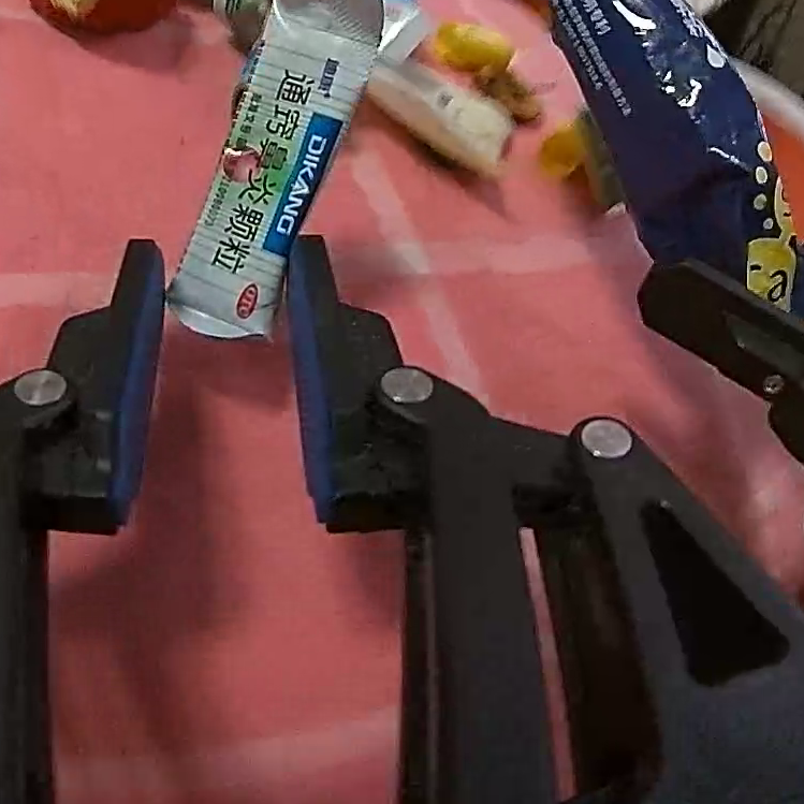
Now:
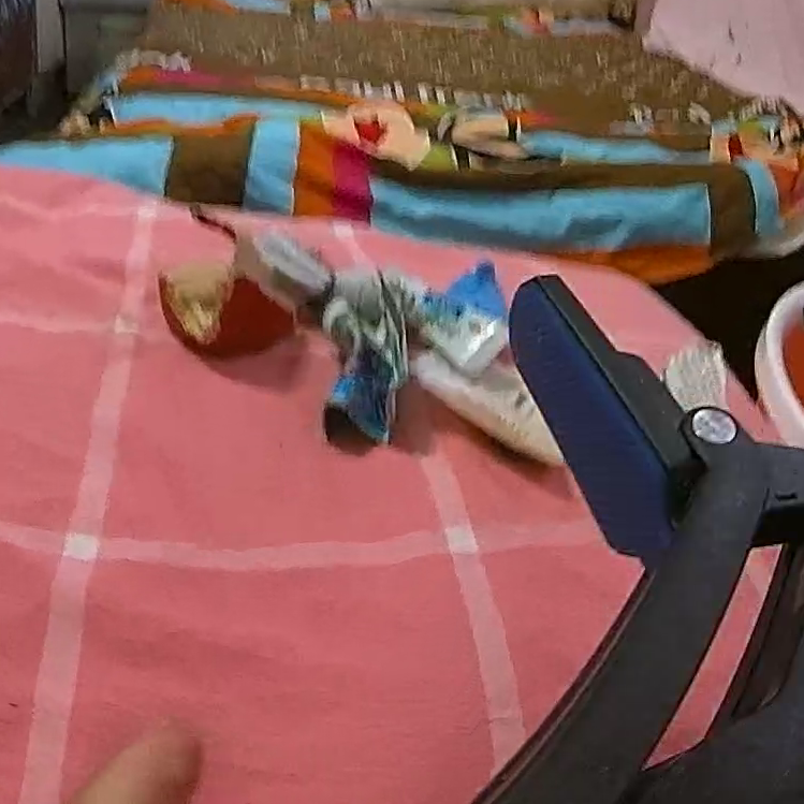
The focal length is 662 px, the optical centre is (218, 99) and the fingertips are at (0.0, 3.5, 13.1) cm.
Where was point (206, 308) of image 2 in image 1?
out of view
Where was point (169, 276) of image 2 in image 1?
out of view
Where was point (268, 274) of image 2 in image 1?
out of view
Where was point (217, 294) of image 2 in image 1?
out of view
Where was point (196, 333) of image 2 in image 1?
[68, 5]
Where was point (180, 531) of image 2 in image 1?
[74, 259]
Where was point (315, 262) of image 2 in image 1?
out of view
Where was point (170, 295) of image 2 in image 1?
out of view
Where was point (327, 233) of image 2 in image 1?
out of view
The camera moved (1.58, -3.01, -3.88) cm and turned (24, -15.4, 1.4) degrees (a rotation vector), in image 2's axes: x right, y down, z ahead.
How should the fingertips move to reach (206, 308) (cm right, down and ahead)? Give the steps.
In image 1: out of view, so can't triangulate
Estimated depth ≈ 23.1 cm
Right of the camera ≈ -0.4 cm
Down from the camera ≈ 7.6 cm
Offset = (right, down, depth) − fingertips = (-0.4, 7.6, 23.1) − (0.0, 3.5, 13.1) = (-0.4, 4.1, 10.0) cm
Between the fingers? no
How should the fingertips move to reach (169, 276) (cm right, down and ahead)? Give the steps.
In image 1: out of view, so can't triangulate
Estimated depth ≈ 24.9 cm
Right of the camera ≈ -1.9 cm
Down from the camera ≈ 6.9 cm
Offset = (right, down, depth) − fingertips = (-1.9, 6.9, 24.9) − (0.0, 3.5, 13.1) = (-1.9, 3.4, 11.8) cm
Between the fingers? no
